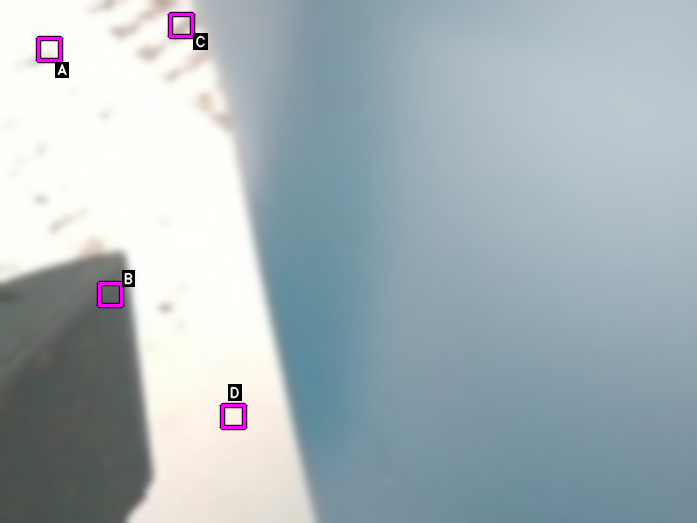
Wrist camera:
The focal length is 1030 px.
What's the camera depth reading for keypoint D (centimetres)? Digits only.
19.1
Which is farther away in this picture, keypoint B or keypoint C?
keypoint C
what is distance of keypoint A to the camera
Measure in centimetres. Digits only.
26.1
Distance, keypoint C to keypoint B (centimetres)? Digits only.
18.2
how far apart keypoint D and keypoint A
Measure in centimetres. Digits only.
11.7
